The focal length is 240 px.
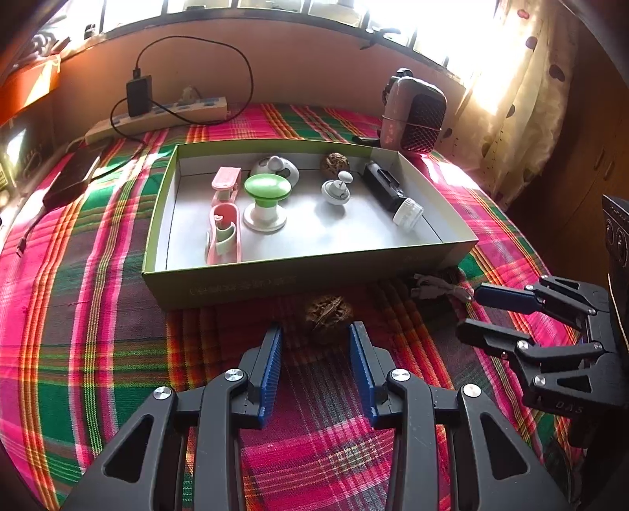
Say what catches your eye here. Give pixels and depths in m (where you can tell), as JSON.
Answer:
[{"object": "black torch", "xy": [387, 189], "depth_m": 0.215}, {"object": "green-topped knob", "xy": [266, 197], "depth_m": 0.150}, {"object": "dark phone", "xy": [69, 183]}, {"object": "green box", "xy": [275, 281], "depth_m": 0.126}, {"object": "brown walnut", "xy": [327, 319], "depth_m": 0.117}, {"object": "power strip", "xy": [157, 118], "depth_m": 0.261}]

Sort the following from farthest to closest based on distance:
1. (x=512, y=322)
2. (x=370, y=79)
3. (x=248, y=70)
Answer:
(x=370, y=79) → (x=248, y=70) → (x=512, y=322)

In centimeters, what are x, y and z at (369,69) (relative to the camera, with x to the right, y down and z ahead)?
(12.6, -45.1, 40.4)

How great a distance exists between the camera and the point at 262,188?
15.3 centimetres

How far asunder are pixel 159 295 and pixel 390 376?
4.41 inches

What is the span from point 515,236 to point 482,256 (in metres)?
0.15

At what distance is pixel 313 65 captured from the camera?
375 millimetres

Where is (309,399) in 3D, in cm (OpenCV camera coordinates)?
(-0.3, 6.7, 10.9)

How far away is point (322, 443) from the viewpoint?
96 millimetres

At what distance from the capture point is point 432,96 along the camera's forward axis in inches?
10.15

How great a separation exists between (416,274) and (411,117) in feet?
0.82

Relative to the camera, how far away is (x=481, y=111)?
1.601ft

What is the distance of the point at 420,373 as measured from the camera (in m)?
0.13

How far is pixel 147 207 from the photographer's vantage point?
0.17 meters

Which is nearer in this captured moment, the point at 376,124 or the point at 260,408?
the point at 260,408

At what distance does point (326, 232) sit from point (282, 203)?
0.153 ft

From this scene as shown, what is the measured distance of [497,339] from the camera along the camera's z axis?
11.2cm

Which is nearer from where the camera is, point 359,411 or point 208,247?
point 359,411
